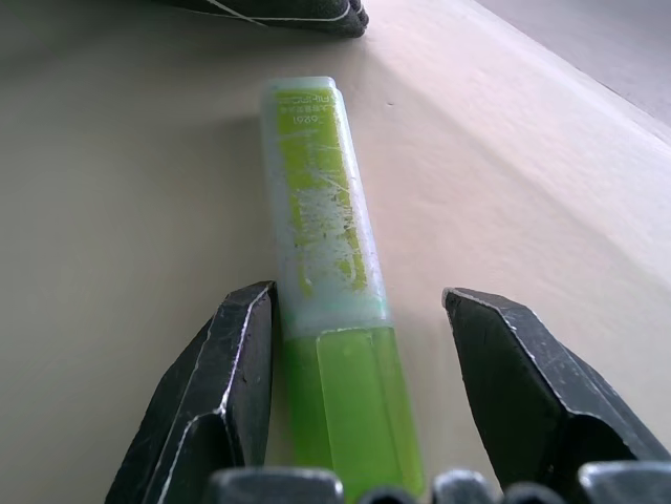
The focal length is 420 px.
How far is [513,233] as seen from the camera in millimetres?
125

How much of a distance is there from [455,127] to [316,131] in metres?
0.06

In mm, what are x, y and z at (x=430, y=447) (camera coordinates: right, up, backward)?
(23, -44, -93)

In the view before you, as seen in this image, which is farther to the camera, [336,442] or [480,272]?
[480,272]

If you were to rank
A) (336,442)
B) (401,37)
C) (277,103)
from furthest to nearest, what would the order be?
(401,37)
(277,103)
(336,442)

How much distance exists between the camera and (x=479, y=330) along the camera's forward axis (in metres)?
0.09

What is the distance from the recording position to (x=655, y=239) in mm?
129

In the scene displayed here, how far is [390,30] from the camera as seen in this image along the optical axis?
0.17m

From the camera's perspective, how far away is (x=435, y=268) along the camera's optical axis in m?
0.12

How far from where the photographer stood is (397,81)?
15.1cm

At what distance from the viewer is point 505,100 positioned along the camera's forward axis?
0.15 m

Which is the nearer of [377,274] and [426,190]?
[377,274]

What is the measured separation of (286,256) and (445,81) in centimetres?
10.2

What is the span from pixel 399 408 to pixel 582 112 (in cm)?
13.6

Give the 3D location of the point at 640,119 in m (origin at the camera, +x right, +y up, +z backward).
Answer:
(0.118, 0.051, -0.155)

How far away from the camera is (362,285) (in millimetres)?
96
